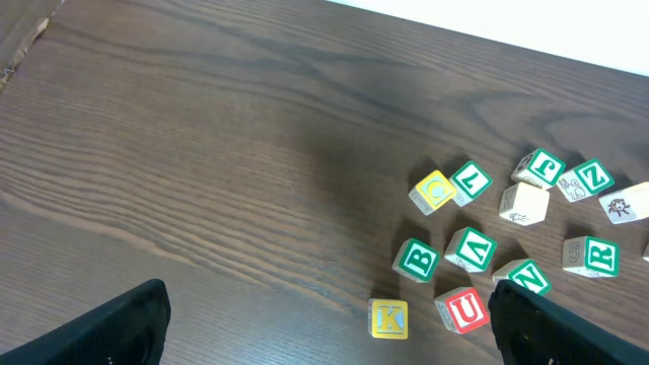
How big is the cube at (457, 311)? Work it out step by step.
True size ≈ 3.8 cm
Edge pixels: (442, 319), (481, 301)
Apparent size = √((481 - 442)² + (319 - 301)²) = 43 px
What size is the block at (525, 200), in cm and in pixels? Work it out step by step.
True size ≈ 3.9 cm
Edge pixels: (518, 223), (530, 186)
Apparent size = √((530 - 518)² + (223 - 186)²) = 39 px
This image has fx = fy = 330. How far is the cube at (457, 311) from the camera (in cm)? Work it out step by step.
Depth = focal length × true size / apparent size = 330 × 3.8 / 43 = 29.2 cm
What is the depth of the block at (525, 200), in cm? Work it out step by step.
Depth = focal length × true size / apparent size = 330 × 3.9 / 39 = 33.0 cm
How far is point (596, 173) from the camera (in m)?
0.32
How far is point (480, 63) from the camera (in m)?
0.39
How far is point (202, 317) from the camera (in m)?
0.30
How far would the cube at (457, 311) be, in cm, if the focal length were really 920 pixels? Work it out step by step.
Depth = focal length × true size / apparent size = 920 × 3.8 / 43 = 81.3 cm
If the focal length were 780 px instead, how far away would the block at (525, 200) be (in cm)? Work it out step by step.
Depth = focal length × true size / apparent size = 780 × 3.9 / 39 = 78.0 cm
